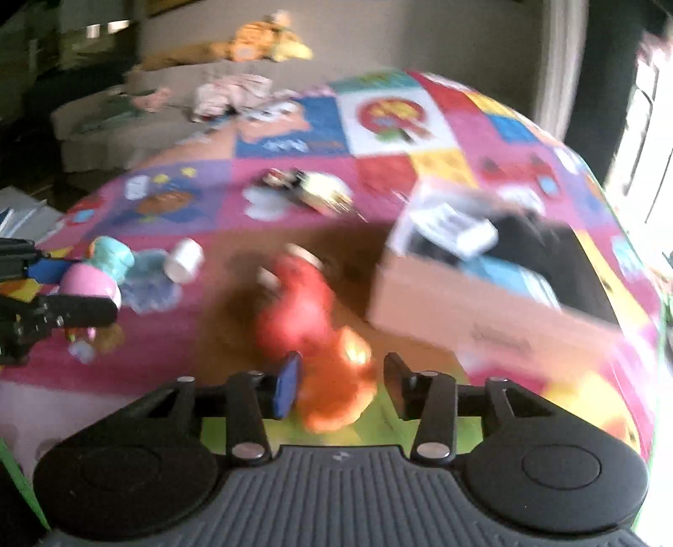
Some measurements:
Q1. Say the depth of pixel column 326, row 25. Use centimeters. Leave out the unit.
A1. 116.6

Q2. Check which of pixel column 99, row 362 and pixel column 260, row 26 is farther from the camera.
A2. pixel column 260, row 26

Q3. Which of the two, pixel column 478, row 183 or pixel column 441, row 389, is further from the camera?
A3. pixel column 478, row 183

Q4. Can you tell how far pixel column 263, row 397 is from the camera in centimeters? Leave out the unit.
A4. 9.2

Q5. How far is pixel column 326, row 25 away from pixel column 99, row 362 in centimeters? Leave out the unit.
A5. 166.9

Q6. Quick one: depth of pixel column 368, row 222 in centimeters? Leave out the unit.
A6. 37.3

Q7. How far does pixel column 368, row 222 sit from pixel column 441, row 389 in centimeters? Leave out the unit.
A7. 30.8

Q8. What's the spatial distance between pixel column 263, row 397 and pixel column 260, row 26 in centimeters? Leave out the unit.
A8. 183.6

